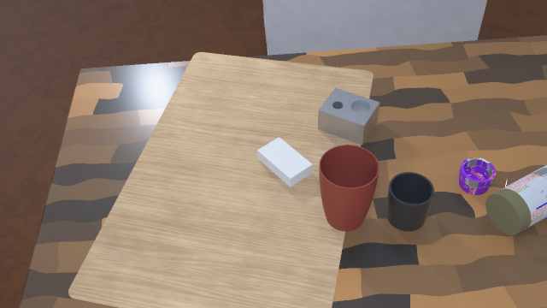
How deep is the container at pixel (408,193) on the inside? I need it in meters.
0.044

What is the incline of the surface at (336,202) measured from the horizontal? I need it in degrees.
86

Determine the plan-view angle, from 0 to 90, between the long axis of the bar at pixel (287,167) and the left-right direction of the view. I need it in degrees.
50

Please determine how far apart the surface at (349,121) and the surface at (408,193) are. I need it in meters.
0.117

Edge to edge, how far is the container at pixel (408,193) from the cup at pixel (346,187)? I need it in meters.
0.015

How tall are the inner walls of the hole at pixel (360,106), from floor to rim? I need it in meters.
0.006

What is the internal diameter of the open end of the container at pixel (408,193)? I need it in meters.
0.043

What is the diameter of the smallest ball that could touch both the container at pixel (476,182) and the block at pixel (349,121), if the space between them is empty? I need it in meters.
0.120

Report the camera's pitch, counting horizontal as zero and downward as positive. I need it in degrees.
46

